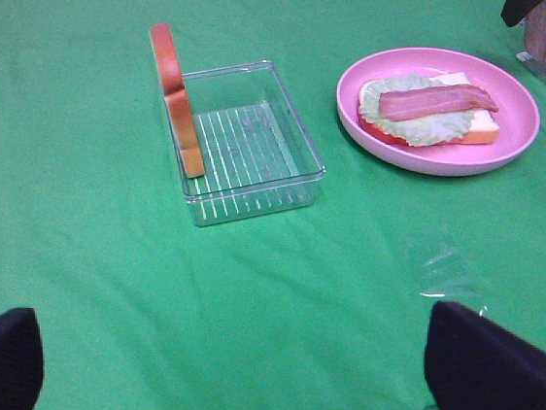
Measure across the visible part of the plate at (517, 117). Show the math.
Actual size ~ 21.0 cm
Opposite edges: (338, 111), (537, 111)
Size in pixels = 537 - 338 = 199 px
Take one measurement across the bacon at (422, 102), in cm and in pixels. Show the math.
Actual size ~ 11.9 cm
Opposite edges: (380, 107), (489, 96)
Size in pixels = sqrt((489 - 380)**2 + (107 - 96)**2) = 110 px
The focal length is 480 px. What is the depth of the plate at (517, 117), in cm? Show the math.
Depth = focal length * actual size / size in pixels = 480 * 21.0 / 199 = 50.7 cm
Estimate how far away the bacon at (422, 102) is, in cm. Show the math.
Depth = focal length * actual size / size in pixels = 480 * 11.9 / 110 = 51.9 cm
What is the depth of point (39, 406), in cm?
35.6
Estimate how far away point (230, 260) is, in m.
0.434
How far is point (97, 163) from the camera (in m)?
0.523
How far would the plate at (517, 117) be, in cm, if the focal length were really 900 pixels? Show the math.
Depth = focal length * actual size / size in pixels = 900 * 21.0 / 199 = 95.0 cm
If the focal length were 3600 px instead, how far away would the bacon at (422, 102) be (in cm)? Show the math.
Depth = focal length * actual size / size in pixels = 3600 * 11.9 / 110 = 389.5 cm
